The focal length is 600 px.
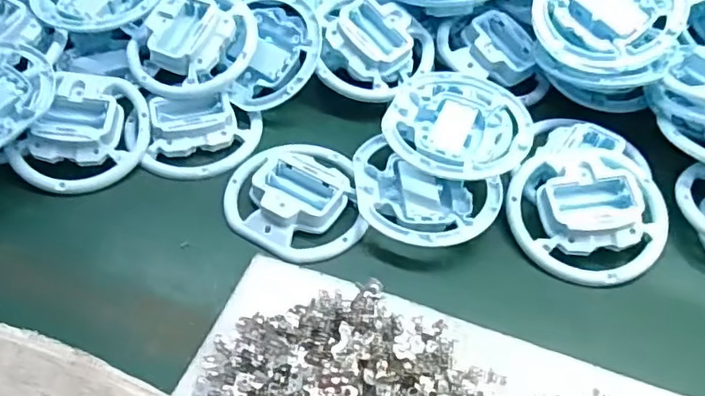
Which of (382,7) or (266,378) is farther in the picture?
(382,7)

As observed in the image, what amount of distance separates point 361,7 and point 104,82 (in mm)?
213

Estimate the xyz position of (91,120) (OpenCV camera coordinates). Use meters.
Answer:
(-0.195, -0.058, 0.443)

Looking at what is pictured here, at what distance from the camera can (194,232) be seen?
0.412m

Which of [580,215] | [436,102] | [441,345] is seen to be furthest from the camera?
[436,102]

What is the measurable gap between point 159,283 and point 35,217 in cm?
11.3

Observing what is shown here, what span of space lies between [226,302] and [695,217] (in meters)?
0.332

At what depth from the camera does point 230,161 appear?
1.490 ft

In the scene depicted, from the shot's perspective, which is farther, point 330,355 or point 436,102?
point 436,102

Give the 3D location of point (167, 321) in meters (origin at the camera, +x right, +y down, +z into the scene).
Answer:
(-0.114, 0.076, 0.362)

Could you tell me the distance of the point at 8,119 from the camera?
42.7 cm

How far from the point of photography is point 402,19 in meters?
0.499

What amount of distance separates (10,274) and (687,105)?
0.492 meters

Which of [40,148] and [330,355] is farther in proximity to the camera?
[40,148]

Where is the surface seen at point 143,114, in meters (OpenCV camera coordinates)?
(-0.161, -0.064, 0.457)

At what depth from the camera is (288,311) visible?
1.158ft

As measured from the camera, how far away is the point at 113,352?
1.153 feet

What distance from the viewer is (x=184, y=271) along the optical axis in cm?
39.0

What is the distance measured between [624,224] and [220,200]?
0.906ft

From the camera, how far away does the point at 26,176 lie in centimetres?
42.6

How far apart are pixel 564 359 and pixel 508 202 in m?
0.117

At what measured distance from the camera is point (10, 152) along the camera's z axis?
1.399 feet

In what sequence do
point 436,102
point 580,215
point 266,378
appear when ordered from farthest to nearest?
point 436,102 > point 580,215 > point 266,378
